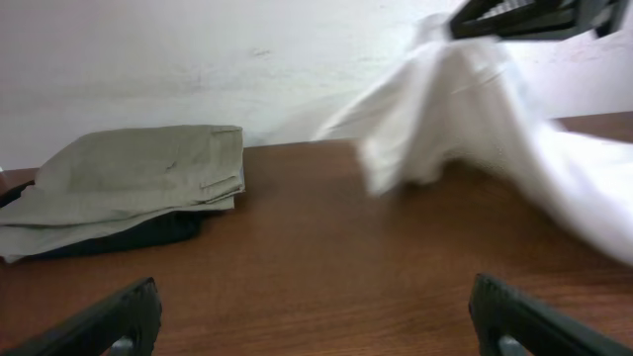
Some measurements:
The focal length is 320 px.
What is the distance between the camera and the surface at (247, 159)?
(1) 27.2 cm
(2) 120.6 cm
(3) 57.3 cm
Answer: 3
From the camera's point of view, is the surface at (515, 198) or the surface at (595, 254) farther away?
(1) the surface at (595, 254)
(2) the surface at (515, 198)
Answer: 2
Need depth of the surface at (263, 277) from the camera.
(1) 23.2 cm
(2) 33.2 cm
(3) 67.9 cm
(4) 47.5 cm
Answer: 2
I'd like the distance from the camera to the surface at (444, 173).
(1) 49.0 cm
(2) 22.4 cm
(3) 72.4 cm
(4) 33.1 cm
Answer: 1
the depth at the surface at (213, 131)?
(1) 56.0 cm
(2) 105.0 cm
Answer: 1
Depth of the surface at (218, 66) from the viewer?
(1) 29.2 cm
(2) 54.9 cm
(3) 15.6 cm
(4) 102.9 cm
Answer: 2
